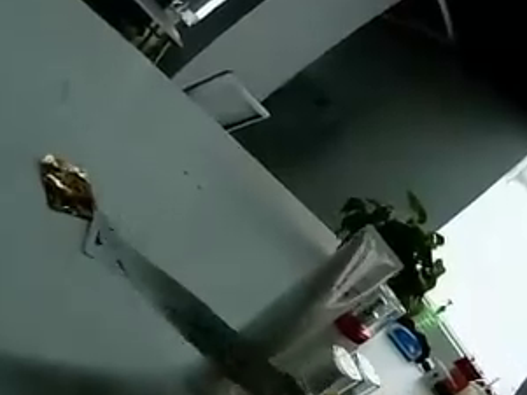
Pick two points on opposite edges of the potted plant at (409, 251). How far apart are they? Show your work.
Real size ≈ 34.0 cm
Opposite edges: (360, 197), (437, 281)
Size in the image = √((437 − 360)² + (281 − 197)²) = 114 px
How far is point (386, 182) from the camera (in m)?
2.861
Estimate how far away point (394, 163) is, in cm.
289.0
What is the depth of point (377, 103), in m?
3.174
